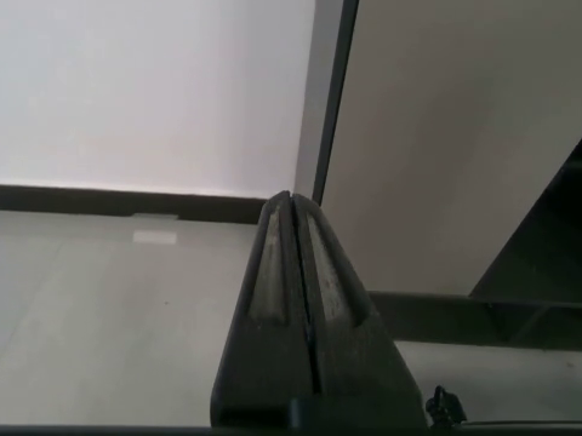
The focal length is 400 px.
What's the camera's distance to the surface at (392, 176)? about 32.1 centimeters
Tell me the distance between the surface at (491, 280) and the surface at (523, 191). about 15.7 centimeters
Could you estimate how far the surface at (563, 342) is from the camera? about 55.4 centimeters
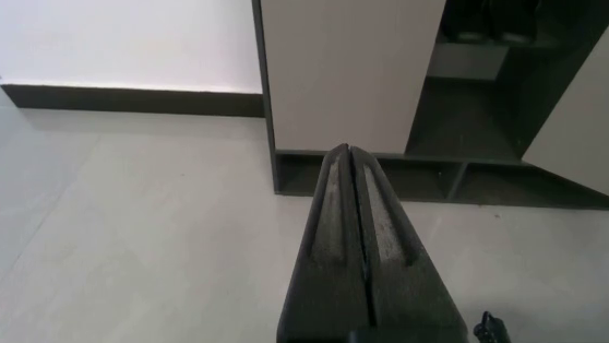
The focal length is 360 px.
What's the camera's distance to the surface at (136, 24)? about 59.7 centimeters
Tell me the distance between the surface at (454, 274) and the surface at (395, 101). about 26.7 centimeters
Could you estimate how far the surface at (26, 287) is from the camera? about 48.9 centimeters
